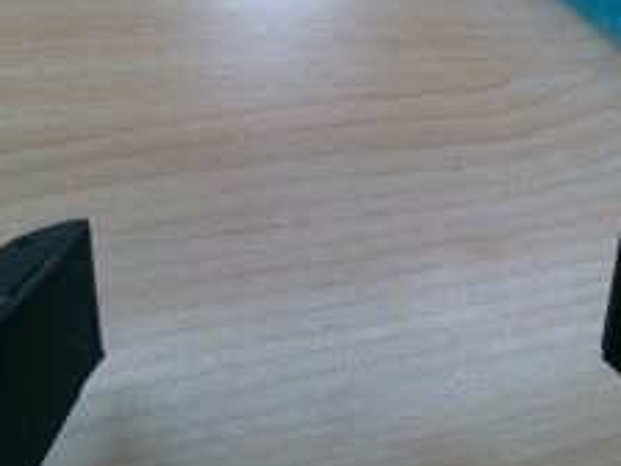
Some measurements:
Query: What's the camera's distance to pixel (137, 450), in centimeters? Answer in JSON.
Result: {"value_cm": 11.5}
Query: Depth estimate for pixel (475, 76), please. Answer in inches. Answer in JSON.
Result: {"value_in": 7.1}
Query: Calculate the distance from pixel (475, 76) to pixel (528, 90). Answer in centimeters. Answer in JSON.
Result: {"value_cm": 1.6}
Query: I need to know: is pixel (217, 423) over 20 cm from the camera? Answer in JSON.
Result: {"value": false}
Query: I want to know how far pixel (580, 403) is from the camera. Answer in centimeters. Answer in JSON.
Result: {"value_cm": 13.2}
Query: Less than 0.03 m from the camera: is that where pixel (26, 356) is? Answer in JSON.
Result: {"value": false}
